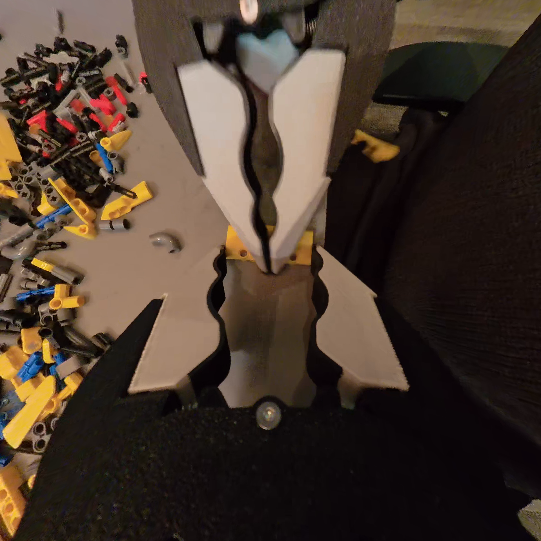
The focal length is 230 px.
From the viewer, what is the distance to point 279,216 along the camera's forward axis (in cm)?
11.3

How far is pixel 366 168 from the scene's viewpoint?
0.298 metres

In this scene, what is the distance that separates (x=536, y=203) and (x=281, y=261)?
0.141 metres

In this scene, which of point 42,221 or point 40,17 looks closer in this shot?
point 42,221

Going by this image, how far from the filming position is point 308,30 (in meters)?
0.080

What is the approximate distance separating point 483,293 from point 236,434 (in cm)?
16.5

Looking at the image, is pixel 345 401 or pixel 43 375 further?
pixel 43 375

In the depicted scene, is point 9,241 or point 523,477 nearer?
point 9,241

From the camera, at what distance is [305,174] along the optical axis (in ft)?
0.331

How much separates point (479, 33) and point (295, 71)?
5.881 ft

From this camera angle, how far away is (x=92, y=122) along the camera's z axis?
16.8 centimetres

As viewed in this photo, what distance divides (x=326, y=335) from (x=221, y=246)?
0.297 ft

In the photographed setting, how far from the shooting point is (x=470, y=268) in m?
0.147

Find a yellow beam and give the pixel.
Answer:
[238, 251]

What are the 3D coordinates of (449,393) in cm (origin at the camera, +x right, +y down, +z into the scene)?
(4.7, 3.3, 6.0)

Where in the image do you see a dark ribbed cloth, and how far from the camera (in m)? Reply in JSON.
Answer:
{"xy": [453, 263], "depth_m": 0.157}

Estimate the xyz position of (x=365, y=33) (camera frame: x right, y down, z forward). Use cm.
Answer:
(3.1, -7.8, 7.5)

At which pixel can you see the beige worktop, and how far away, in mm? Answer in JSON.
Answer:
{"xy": [164, 263], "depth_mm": 154}

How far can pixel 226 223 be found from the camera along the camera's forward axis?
159mm

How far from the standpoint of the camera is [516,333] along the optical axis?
0.406ft
